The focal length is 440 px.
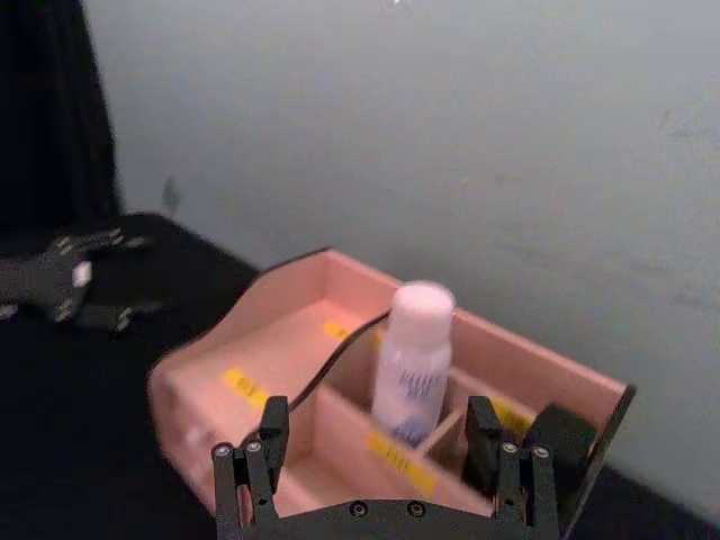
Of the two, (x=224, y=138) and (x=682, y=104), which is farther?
(x=224, y=138)

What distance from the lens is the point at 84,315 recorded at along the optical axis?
1.116 feet

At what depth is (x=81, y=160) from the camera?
2.826ft

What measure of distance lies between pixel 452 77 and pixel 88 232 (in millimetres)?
660

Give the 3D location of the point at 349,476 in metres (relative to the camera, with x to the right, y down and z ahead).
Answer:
(-0.005, 0.143, 0.305)

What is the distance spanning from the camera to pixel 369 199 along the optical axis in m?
0.50

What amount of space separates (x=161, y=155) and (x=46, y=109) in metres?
0.24

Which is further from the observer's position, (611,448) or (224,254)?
(224,254)

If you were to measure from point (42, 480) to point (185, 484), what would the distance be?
0.11 m

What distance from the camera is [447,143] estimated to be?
41.2 cm

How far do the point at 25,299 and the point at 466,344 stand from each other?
1.107 feet

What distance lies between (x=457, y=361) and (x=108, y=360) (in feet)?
1.19

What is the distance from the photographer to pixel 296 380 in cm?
34.1

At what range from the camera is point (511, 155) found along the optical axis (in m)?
0.38

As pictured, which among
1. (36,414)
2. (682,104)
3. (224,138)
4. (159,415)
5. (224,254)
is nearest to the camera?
(682,104)

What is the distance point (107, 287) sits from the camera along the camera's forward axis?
1.962 ft

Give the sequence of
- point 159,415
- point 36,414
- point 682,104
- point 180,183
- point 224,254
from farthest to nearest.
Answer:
point 180,183, point 224,254, point 36,414, point 159,415, point 682,104

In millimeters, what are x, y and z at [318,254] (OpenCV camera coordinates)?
(-36, -15, 421)

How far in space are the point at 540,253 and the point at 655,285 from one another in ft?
0.29

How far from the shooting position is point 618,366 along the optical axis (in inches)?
14.66

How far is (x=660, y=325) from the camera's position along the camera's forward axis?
34.0cm

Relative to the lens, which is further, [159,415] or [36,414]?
[36,414]

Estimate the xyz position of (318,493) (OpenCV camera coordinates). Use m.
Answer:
(-0.026, 0.153, 0.302)
